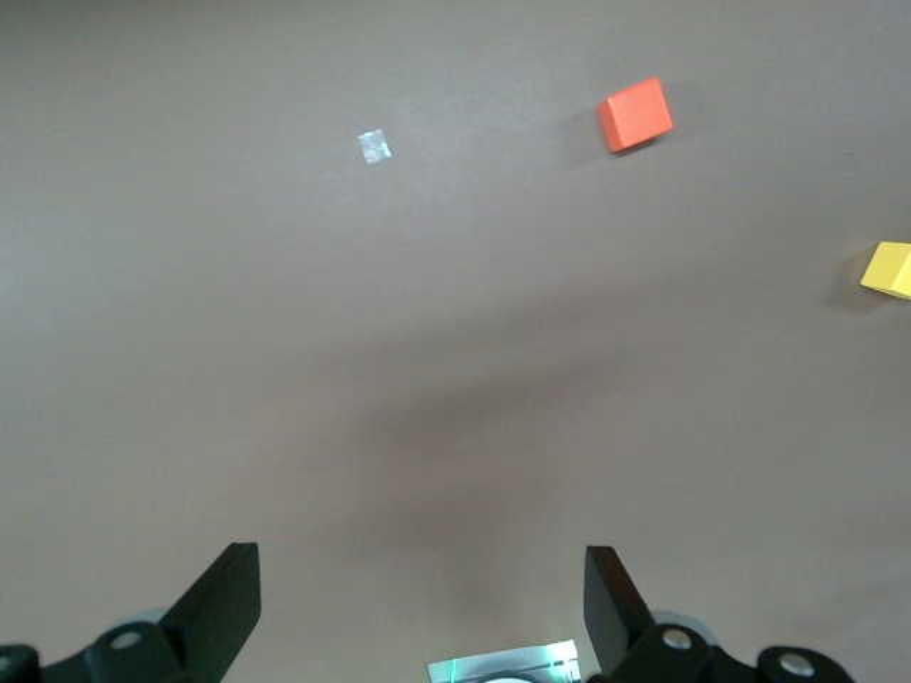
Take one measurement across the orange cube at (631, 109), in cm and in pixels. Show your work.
Real size ≈ 5.0 cm
Edge pixels: (624, 90), (644, 140)
Size in pixels = sqrt((644 - 624)^2 + (140 - 90)^2) = 54 px
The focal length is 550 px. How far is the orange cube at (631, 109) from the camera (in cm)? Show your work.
Distance = focal length * real size / size in pixels = 550 * 5.0 / 54 = 50.9 cm
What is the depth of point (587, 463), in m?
0.646
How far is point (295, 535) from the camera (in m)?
0.673
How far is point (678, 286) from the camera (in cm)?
59.7
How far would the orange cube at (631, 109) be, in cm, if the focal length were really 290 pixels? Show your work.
Distance = focal length * real size / size in pixels = 290 * 5.0 / 54 = 26.9 cm
